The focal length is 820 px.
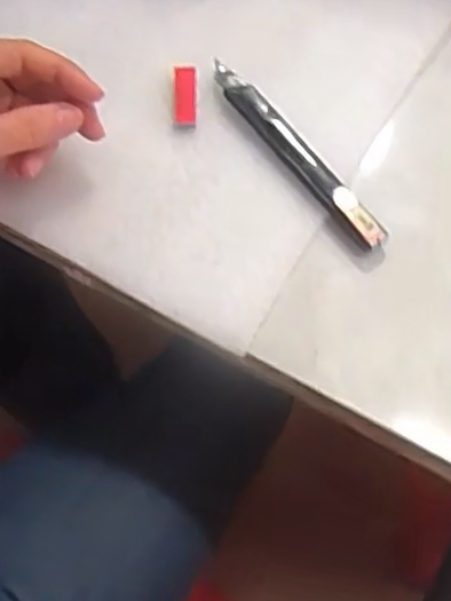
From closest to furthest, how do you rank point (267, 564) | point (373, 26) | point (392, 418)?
point (392, 418) → point (373, 26) → point (267, 564)

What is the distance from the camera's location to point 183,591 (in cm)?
56.5

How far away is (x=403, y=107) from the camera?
1.486 feet

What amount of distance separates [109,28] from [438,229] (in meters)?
0.226

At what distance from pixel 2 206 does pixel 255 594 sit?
0.828 m

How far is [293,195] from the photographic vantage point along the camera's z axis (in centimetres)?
42.5

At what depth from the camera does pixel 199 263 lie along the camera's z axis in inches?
16.22

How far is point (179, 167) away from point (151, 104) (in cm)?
4.4

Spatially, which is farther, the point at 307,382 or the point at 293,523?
the point at 293,523

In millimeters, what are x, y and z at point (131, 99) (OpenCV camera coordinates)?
(-52, -112, 456)

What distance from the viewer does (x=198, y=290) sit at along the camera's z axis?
40.5 centimetres

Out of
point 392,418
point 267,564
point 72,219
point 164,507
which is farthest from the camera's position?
point 267,564

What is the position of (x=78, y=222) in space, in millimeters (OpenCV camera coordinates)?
(-75, -40, 427)

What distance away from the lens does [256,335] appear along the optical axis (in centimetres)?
40.4

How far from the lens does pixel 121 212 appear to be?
0.428 m

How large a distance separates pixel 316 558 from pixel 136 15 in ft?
2.716

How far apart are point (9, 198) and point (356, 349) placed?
19.6 centimetres

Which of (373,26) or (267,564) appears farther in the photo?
(267,564)

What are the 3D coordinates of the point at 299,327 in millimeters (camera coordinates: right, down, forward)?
(37, 13, 405)

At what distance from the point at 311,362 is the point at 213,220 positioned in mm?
90

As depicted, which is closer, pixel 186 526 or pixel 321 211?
pixel 321 211

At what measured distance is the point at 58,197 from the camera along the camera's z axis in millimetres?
435

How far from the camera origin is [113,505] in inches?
22.04
